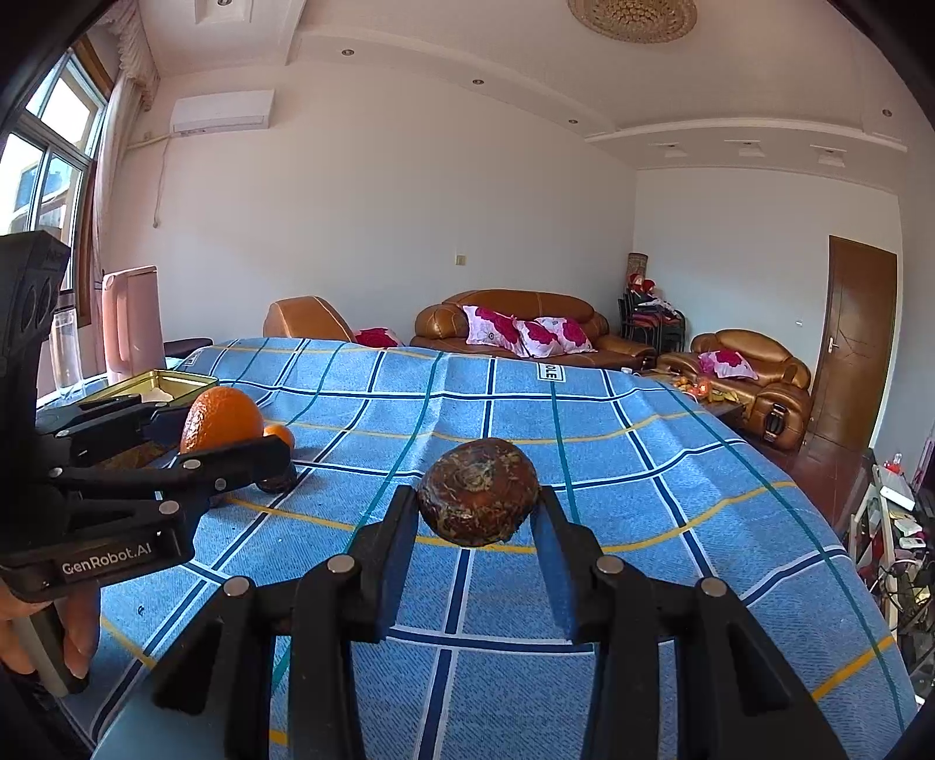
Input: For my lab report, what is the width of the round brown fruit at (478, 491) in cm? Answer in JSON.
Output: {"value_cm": 3.8}
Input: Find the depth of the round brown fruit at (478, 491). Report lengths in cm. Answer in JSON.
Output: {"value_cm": 10.6}
